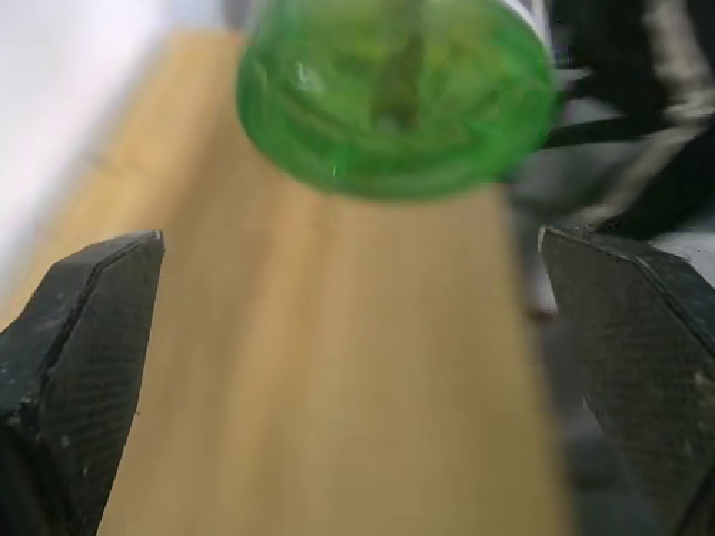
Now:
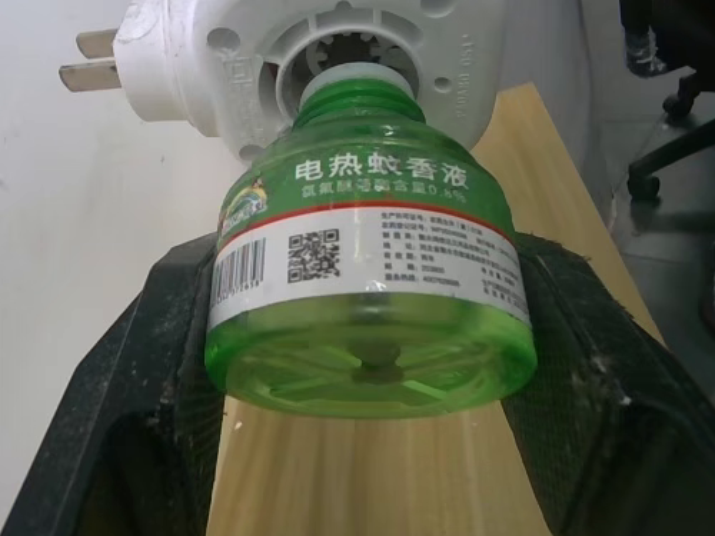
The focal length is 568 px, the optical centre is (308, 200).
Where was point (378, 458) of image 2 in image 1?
[247, 334]
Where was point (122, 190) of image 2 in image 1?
[29, 12]
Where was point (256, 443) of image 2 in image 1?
hidden
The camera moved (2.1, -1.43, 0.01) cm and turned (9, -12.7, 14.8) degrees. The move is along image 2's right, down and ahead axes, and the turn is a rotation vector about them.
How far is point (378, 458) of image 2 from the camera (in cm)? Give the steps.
In image 1: (247, 334)
Lens distortion: small
Corrected for the turn = (247, 334) rotated by (-9, 12.7, -14.8) degrees = (423, 429)
Shift in x = 423 - 378 = 45 px
Pixels from centre = 423 - 308 = 115 px
Depth = (focal length * move right - pixels from centre * move ahead) / shift = (568 * 2.1 - 115 * 0.01) / 45 = (1192.8 - 1.15) / 45 = 1191.65 / 45 = 26.5 cm
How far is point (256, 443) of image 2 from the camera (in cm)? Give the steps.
In image 1: hidden, so can't triangulate
Estimated depth: about 30.8 cm
